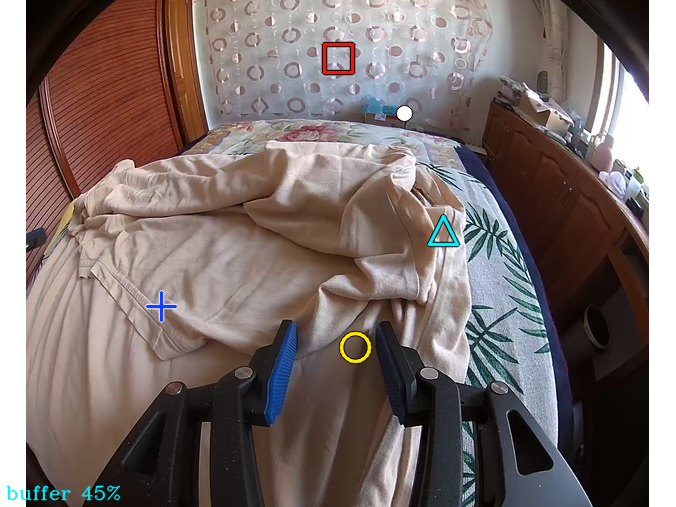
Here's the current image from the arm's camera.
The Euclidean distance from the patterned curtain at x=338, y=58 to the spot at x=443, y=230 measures 187.0 cm.
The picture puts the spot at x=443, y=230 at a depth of 15.8 cm.
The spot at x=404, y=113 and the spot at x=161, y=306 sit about 183.5 cm from each other.
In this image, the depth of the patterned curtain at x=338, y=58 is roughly 136.6 cm.
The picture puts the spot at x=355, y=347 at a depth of 12.2 cm.
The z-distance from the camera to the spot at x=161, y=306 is 13.9 cm.
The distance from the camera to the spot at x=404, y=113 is 150.9 cm.
